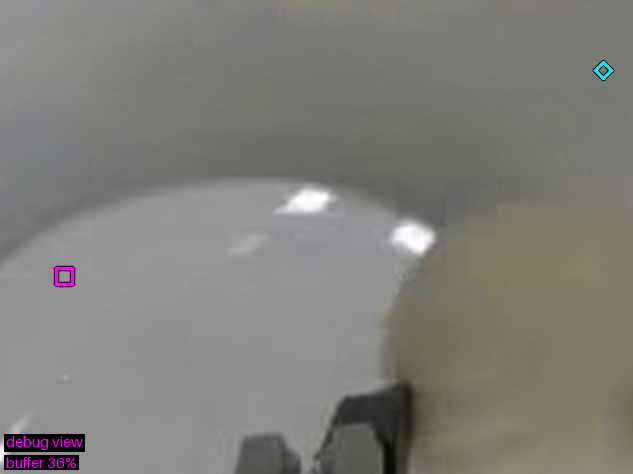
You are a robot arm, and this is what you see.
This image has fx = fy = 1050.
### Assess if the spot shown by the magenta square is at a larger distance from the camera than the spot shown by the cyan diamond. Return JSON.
{"estimate": false}

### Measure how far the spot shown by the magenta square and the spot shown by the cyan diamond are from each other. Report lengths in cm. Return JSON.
{"estimate_cm": 26.8}

